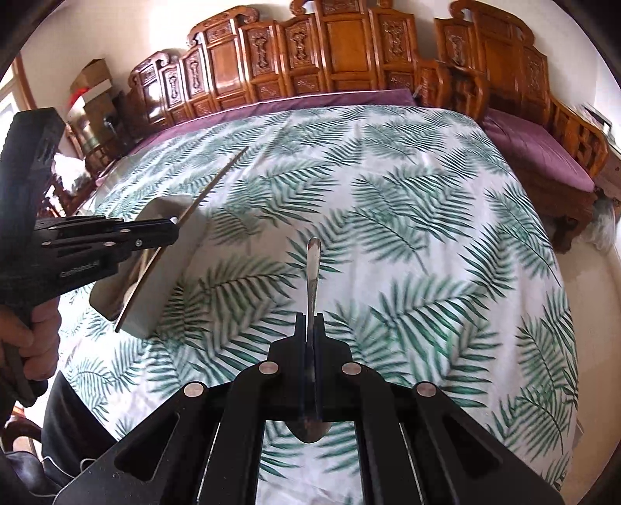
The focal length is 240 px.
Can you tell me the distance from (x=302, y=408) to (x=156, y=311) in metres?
0.261

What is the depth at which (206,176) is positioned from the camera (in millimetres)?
436

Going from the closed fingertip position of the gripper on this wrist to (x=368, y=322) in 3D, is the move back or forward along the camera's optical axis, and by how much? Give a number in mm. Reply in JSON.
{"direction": "forward", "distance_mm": 84}

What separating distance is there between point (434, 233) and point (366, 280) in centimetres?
10.7

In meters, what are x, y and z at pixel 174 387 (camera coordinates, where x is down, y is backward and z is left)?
(0.134, -0.201, 0.145)

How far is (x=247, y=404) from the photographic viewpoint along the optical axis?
0.062 m

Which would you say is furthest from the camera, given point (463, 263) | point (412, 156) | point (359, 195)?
point (412, 156)

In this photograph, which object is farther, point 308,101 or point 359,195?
point 308,101

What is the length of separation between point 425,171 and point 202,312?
37.5 cm

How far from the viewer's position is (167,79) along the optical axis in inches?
42.18

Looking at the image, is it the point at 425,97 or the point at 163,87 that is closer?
the point at 425,97

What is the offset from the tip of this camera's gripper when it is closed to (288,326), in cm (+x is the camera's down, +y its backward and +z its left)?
(2.6, -9.6, 2.1)

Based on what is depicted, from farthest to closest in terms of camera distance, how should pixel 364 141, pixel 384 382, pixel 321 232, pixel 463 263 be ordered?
1. pixel 364 141
2. pixel 321 232
3. pixel 463 263
4. pixel 384 382

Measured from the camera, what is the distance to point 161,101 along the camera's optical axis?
119.7cm

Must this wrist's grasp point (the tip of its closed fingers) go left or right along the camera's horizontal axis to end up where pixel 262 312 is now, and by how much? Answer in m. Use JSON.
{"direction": "left", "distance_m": 0.049}

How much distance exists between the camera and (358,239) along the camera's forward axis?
0.272 metres

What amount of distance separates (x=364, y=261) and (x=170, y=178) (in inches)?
19.56

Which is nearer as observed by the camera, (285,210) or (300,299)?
(300,299)

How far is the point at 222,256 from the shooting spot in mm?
296

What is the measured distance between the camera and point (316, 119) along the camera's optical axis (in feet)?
1.673

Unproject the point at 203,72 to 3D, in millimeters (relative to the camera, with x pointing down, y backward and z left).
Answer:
(-1182, -1024, 656)

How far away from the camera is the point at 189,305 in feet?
0.851

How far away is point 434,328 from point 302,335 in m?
0.154

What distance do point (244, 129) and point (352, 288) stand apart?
1.784 feet

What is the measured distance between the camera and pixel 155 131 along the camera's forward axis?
53.95 inches

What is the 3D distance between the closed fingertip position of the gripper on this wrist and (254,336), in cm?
11.6

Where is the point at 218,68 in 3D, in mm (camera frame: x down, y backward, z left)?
(-1160, -1003, 544)
